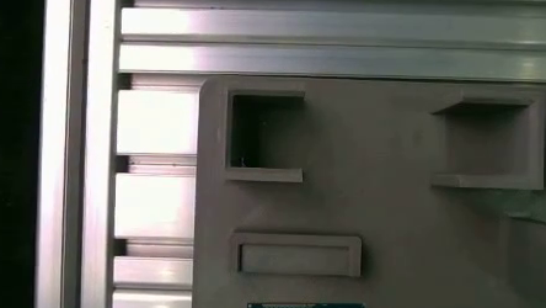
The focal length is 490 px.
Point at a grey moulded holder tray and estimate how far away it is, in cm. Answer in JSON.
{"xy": [492, 128], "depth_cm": 21.7}
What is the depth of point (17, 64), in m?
1.10
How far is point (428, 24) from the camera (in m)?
0.23
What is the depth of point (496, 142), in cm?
21.5
